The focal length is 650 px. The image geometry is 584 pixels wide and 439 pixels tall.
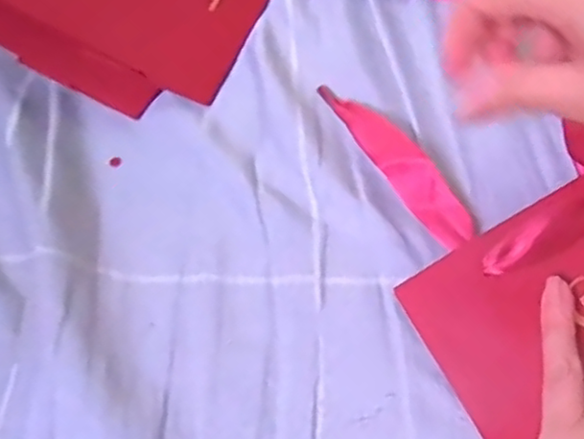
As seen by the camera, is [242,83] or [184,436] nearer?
[184,436]

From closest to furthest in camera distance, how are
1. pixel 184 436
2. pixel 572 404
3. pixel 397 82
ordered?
pixel 572 404
pixel 184 436
pixel 397 82

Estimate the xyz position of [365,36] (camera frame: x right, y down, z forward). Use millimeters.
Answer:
(39, -94, 328)

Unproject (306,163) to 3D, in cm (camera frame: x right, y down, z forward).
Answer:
(0.8, -2.6, 30.1)

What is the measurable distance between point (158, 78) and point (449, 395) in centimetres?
20.3

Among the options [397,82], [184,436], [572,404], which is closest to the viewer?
[572,404]

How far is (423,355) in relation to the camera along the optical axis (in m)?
0.259

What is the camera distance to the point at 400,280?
0.273 m

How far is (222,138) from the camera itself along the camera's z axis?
32.0cm

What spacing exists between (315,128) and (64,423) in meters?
0.159

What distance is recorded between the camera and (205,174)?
31.6 cm

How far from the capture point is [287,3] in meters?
0.345

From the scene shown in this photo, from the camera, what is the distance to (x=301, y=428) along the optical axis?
0.262m

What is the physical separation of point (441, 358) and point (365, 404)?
3.5 cm

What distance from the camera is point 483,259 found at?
0.865 ft

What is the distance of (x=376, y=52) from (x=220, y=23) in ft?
0.268

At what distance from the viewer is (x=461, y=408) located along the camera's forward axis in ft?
0.816

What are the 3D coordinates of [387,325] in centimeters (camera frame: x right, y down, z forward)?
(4.1, 4.3, 26.7)

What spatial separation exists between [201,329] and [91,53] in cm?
14.2

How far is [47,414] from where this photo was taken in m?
0.281

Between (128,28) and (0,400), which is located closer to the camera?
(0,400)

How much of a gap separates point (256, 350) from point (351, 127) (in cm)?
10.6

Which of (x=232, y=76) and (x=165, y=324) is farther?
(x=232, y=76)
